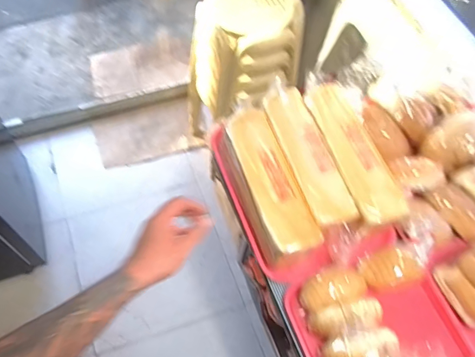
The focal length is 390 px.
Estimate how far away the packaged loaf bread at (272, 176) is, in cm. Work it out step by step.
Edge pixels: (231, 116), (298, 256)
Real size ~ 32.9 cm
Apparent size = sqrt((298 - 231)**2 + (256 - 116)**2) = 155 px
Depth = focal length * real size / apparent size = 390 * 32.9 / 155 = 82.8 cm
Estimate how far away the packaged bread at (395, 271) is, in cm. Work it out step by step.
Edge pixels: (364, 279), (417, 258)
Real size ~ 11.4 cm
Apparent size = sqrt((417 - 364)**2 + (279 - 258)**2) = 57 px
Depth = focal length * real size / apparent size = 390 * 11.4 / 57 = 78.0 cm
